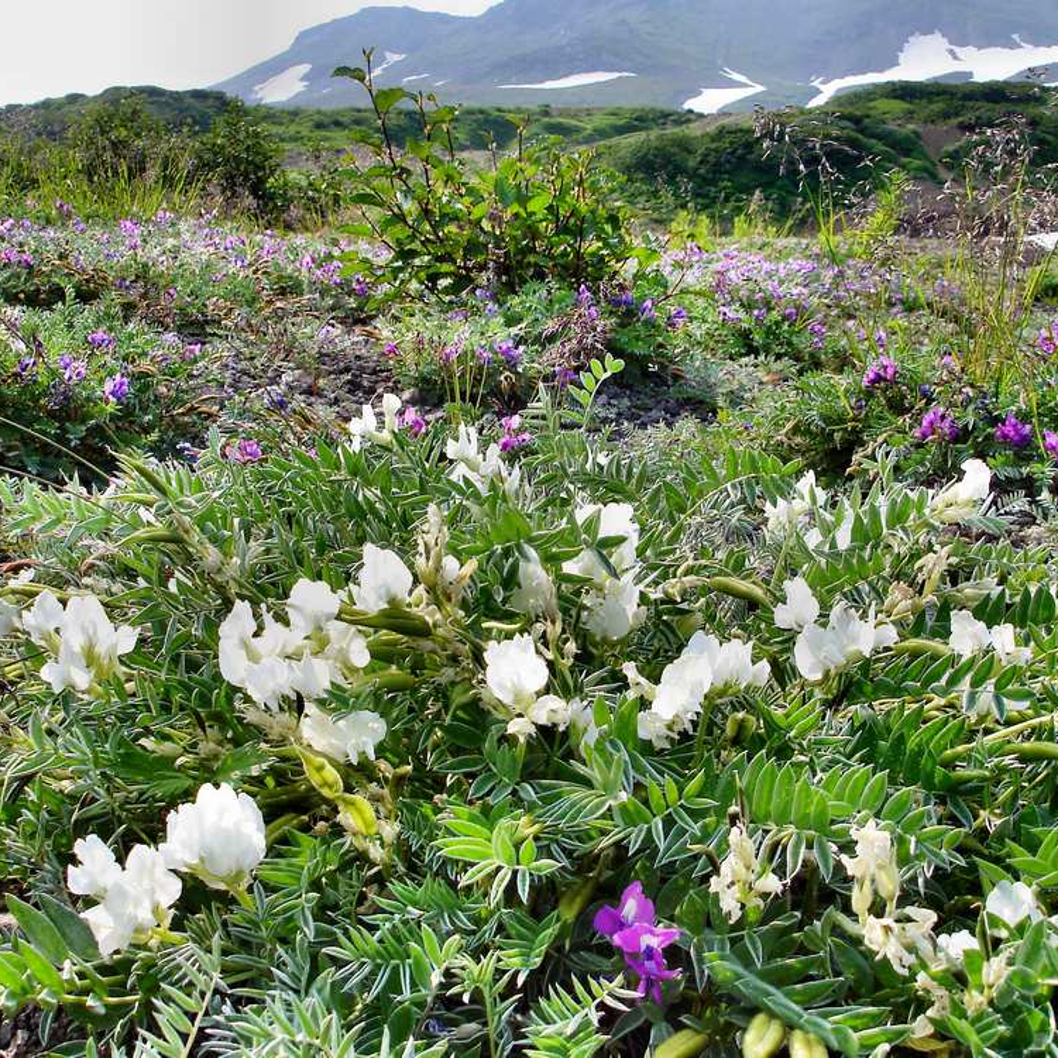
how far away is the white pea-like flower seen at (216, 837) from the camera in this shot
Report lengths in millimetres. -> 286 millimeters.
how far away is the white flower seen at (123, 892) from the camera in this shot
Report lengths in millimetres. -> 286 millimeters.
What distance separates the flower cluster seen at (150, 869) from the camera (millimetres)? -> 290 millimeters.
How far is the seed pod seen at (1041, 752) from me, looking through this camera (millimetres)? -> 309 millimeters.
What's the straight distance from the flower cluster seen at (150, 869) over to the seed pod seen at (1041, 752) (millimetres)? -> 224 millimeters.
